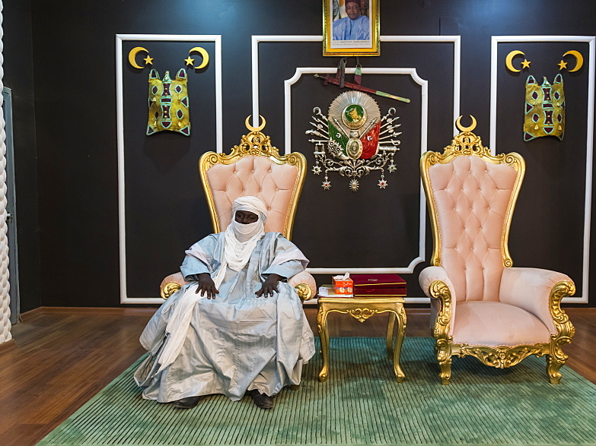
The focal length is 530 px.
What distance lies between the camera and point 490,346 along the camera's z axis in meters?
2.79

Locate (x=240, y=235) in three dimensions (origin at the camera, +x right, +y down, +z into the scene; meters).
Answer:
(-0.34, 0.07, 3.15)

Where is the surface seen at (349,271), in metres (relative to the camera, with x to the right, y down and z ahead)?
(0.45, 0.42, 4.55)

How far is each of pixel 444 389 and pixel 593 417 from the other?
0.72 metres

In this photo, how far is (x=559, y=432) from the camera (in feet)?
7.27

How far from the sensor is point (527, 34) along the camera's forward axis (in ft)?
14.7

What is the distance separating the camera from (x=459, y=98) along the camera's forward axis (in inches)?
177

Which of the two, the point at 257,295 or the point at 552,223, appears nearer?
the point at 257,295

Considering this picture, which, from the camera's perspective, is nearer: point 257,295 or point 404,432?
point 404,432

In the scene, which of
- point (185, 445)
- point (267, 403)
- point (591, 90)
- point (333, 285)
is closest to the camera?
point (185, 445)

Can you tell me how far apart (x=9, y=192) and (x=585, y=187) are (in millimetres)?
4801

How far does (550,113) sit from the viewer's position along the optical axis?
4.40m

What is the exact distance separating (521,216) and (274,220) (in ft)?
7.72

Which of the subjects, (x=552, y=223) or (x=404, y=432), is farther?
(x=552, y=223)

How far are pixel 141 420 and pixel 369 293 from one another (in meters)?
1.32

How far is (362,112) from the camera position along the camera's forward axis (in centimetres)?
446

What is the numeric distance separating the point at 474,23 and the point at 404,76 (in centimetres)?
75

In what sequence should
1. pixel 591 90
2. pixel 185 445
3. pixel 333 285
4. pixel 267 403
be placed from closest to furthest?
1. pixel 185 445
2. pixel 267 403
3. pixel 333 285
4. pixel 591 90

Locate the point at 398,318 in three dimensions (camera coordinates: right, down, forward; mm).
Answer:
(560, 534, 2910)

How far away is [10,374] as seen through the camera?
3.13 m

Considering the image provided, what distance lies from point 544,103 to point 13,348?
14.7 ft

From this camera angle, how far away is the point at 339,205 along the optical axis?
4561mm

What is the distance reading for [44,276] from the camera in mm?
4742
